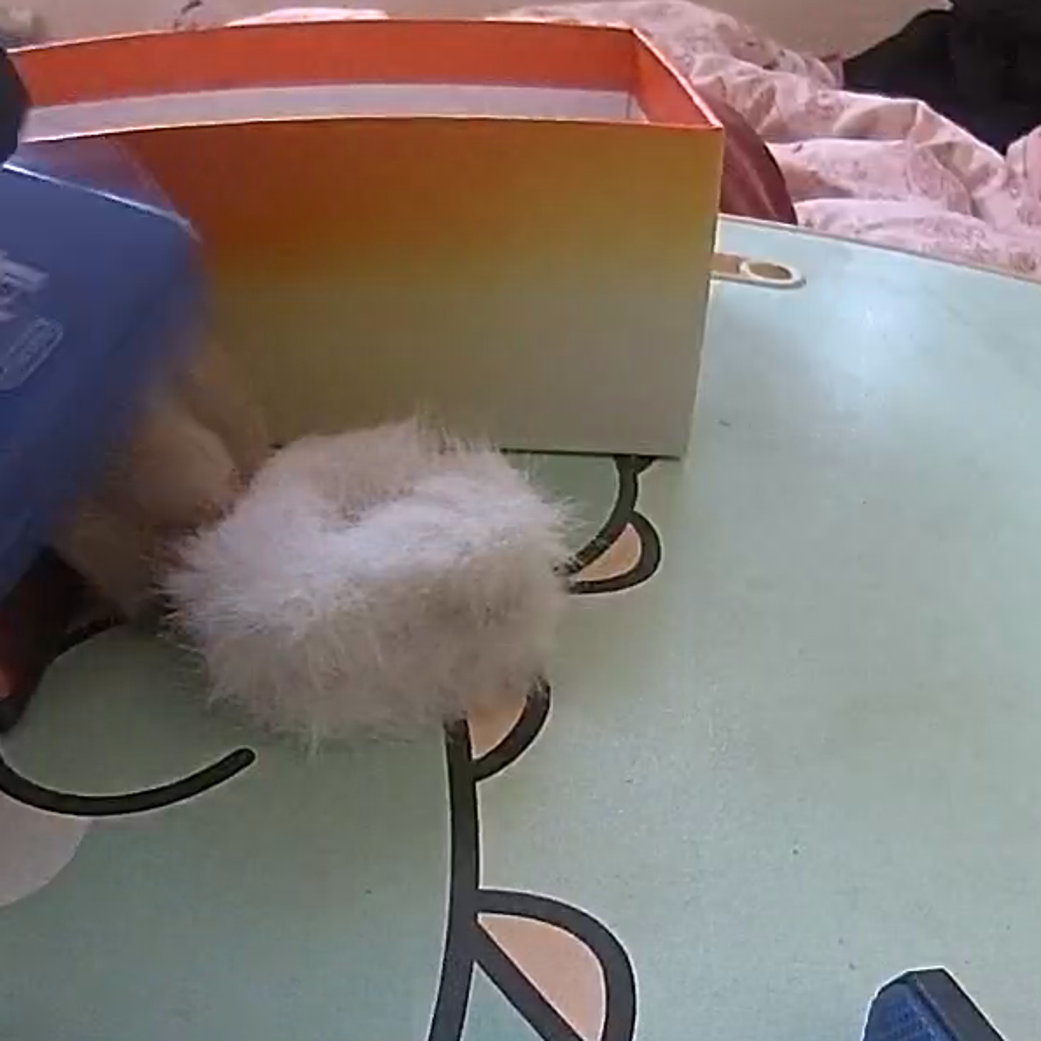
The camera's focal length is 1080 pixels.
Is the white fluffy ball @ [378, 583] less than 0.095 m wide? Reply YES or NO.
YES

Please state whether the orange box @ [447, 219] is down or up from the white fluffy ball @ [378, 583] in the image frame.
up

